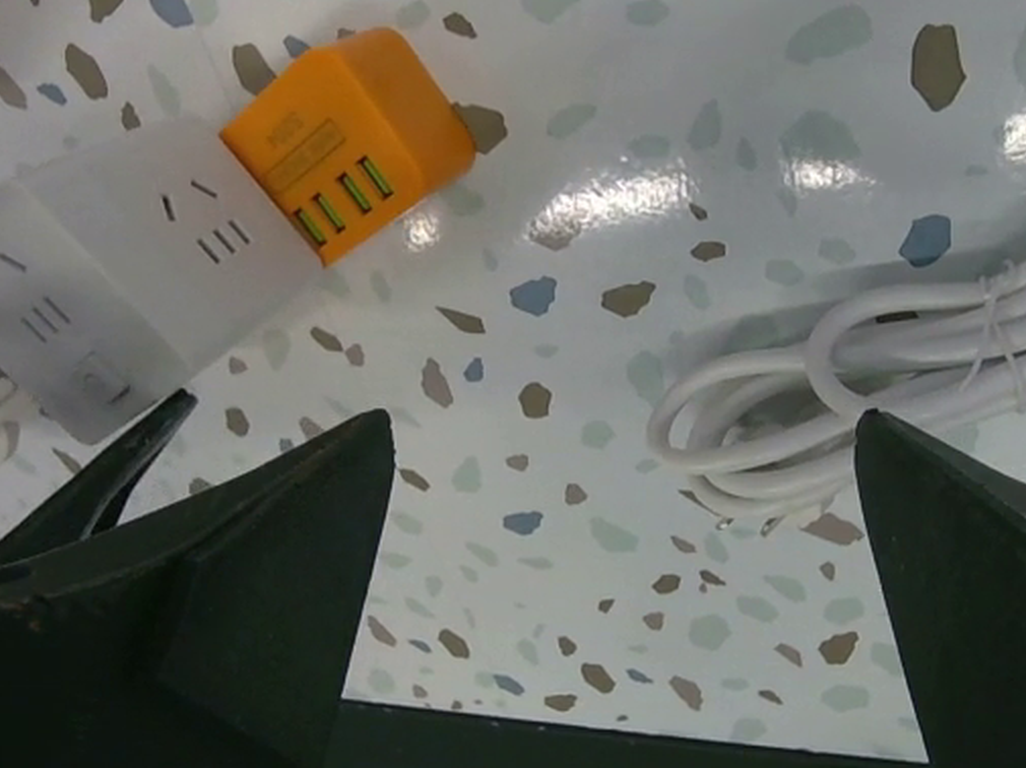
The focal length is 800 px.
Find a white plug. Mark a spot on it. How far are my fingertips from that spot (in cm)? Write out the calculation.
Where the fingertips would meet: at (622, 431), depth ≈ 14.9 cm
White plug: at (133, 257), depth ≈ 18.9 cm
Forward = object depth - fingertip depth = 18.9 - 14.9 = 4.0 cm
Right of the fingertips ≈ -11.7 cm
Down from the fingertips ≈ -3.7 cm
Straight-line distance = sqrt(forward^2 + right^2 + down^2) = sqrt(4.0^2 + (-11.7)^2 + (-3.7)^2) = 12.9 cm
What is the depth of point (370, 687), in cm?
41.3
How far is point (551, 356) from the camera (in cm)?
27.2
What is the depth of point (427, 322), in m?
0.281
